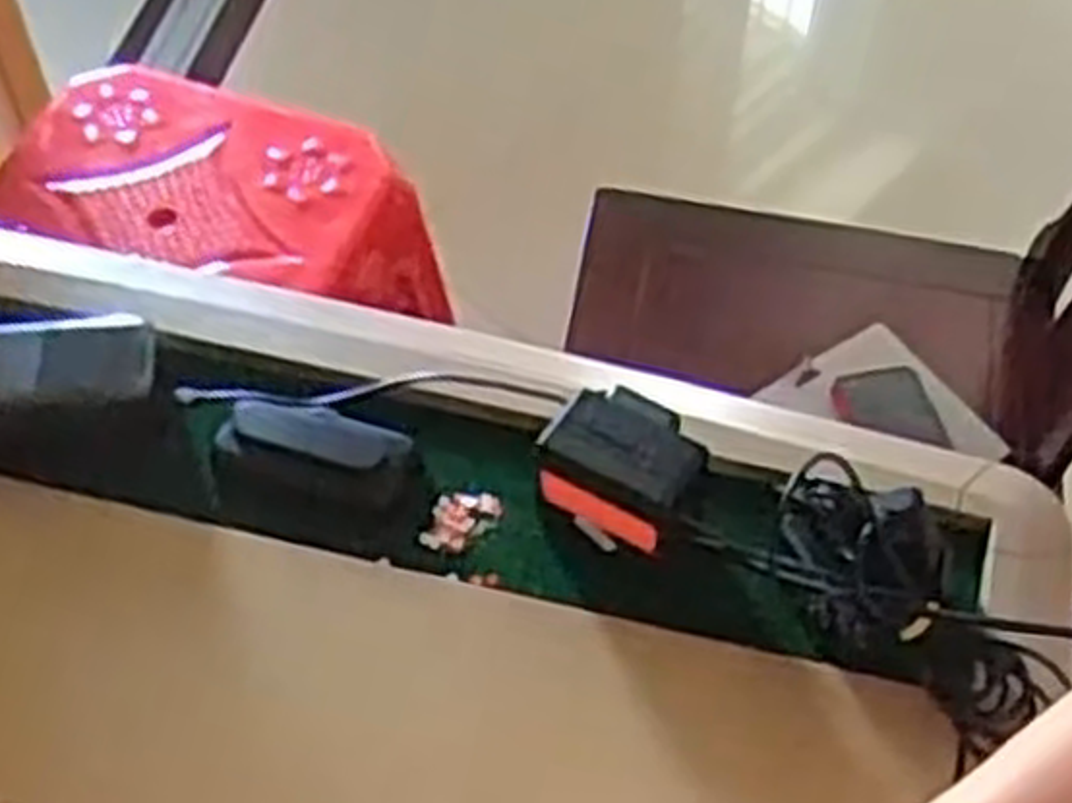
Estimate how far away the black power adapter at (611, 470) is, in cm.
74.8
